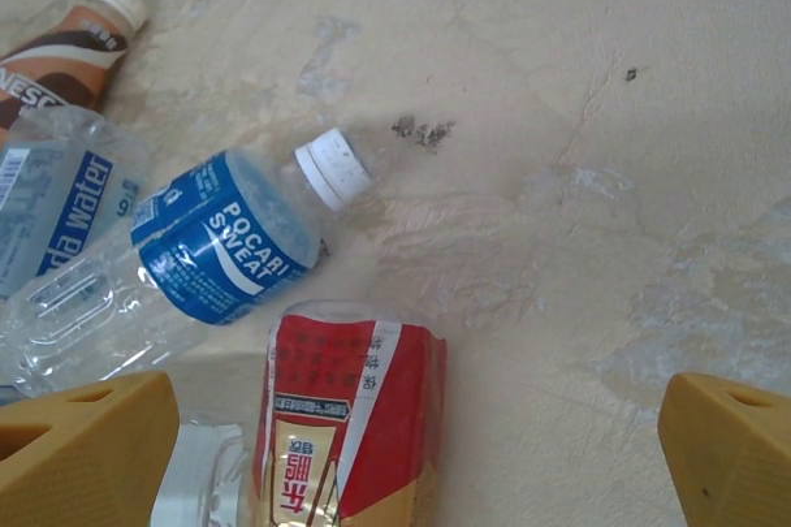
The side-to-side move that centers the gripper on the blue Pocari Sweat bottle at (228, 241) is 7.1 centimetres to the left.
Measured along the approach axis, the fingertips are short of the blue Pocari Sweat bottle at (228, 241) by 9.6 centimetres.
Relative to the end effector, the brown-labelled bottle at (65, 46) falls on the left.
Your fingertips get to the red-labelled bottle at (351, 423) if you move the hand 1.9 centimetres to the left, 5.1 centimetres down and 3.8 centimetres forward.
The camera is separated from the brown-labelled bottle at (65, 46) by 30.2 centimetres.
In the wrist view, the vertical jog that puts the tool tip in line with the brown-labelled bottle at (65, 46) is 2.5 centimetres up.
